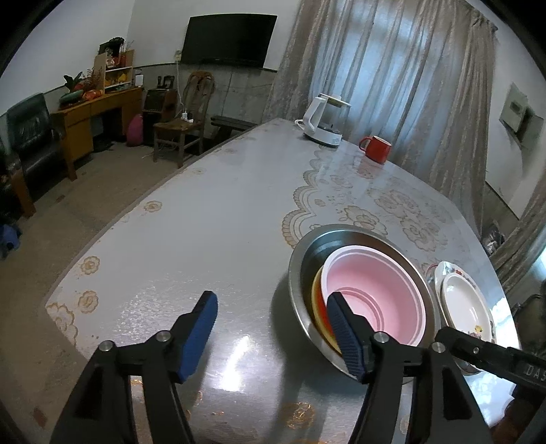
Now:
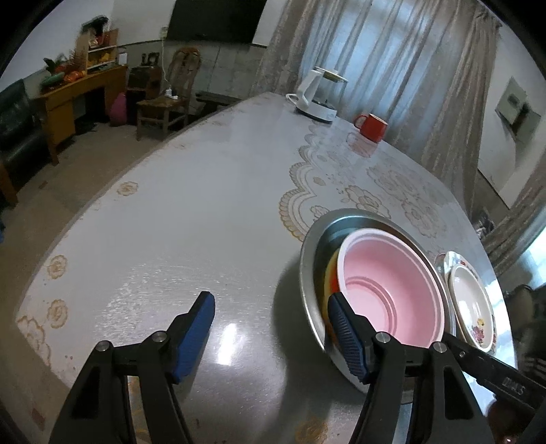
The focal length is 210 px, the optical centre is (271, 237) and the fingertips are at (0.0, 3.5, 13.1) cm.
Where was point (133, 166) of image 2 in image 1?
[157, 188]
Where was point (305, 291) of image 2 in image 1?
[295, 299]
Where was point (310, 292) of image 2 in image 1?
[299, 299]
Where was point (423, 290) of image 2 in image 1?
[407, 299]
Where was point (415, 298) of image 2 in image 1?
[400, 306]
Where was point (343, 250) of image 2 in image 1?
[327, 264]
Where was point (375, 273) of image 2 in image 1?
[361, 283]
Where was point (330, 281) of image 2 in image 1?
[316, 291]
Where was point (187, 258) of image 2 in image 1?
[200, 266]
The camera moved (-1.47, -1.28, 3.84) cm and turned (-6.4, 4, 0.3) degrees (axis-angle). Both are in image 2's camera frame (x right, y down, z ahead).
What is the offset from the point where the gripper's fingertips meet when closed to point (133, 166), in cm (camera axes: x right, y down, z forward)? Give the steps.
Match in image 1: (157, 188)
Lens distortion: too large to triangulate
Depth by eye ≈ 22.0 cm
Right of the camera ≈ -18.0 cm
Down from the camera ≈ -9.4 cm
Offset = (right, down, depth) − fingertips = (-18.0, -9.4, 22.0) − (0.0, 3.5, 13.1) = (-18.0, -12.9, 8.9) cm
Between the fingers? no
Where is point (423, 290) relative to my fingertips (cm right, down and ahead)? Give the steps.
Match in image 1: (407, 299)
Lens distortion: too large to triangulate
Depth by eye ≈ 15.2 cm
Right of the camera ≈ 14.0 cm
Down from the camera ≈ 4.8 cm
Offset = (right, down, depth) − fingertips = (14.0, 4.8, 15.2) − (0.0, 3.5, 13.1) = (14.0, 1.3, 2.1) cm
Between the fingers? no
